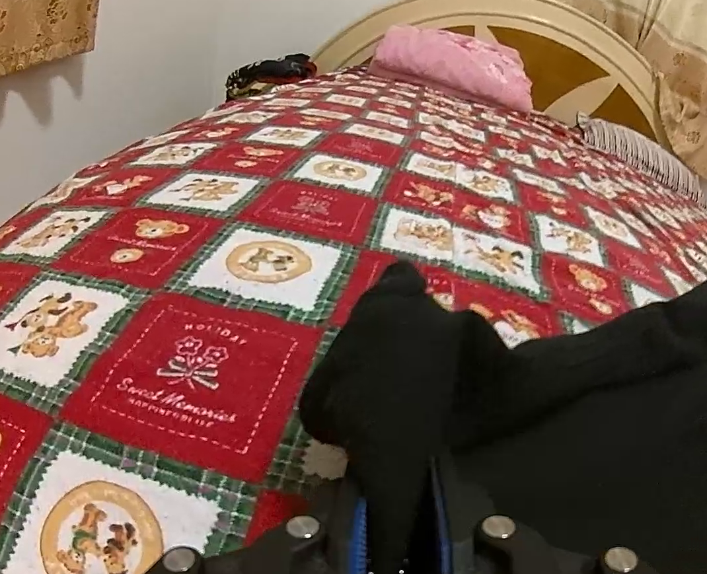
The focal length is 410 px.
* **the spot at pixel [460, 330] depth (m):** 0.137
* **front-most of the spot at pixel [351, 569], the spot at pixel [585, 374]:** spot at pixel [351, 569]
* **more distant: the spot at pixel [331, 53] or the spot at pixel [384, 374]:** spot at pixel [331, 53]
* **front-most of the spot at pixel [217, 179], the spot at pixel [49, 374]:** spot at pixel [49, 374]
